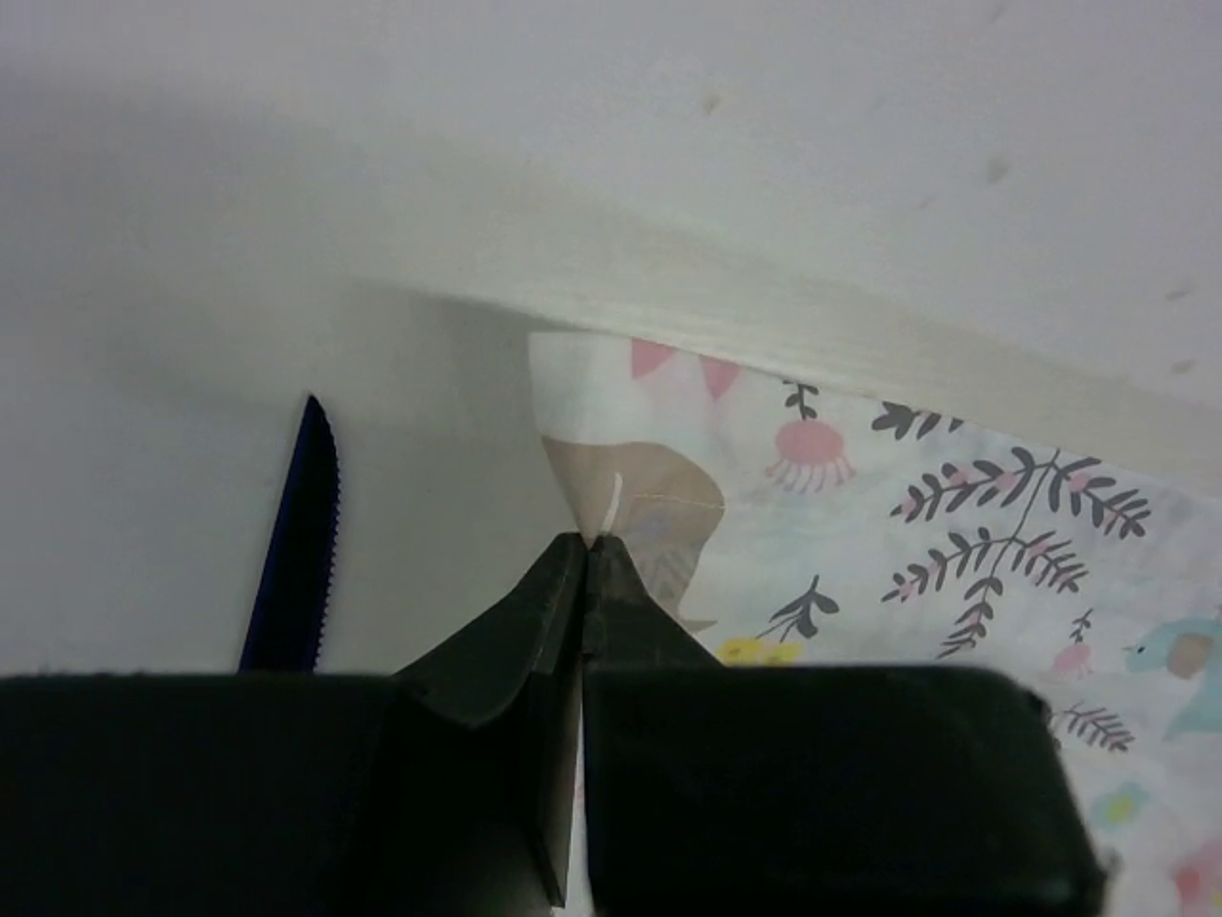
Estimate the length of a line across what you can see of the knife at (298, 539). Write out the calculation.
True size ≈ 1.6 cm
Edges: (273, 533), (332, 547)
Apparent size = √((332 - 273)² + (547 - 533)²) = 61 px
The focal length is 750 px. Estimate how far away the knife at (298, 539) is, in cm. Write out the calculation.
Depth = focal length × true size / apparent size = 750 × 1.6 / 61 = 19.7 cm
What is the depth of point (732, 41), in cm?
21.1
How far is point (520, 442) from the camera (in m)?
0.214
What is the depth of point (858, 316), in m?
0.232
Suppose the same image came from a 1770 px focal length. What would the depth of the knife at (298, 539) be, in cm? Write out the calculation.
Depth = focal length × true size / apparent size = 1770 × 1.6 / 61 = 46.4 cm
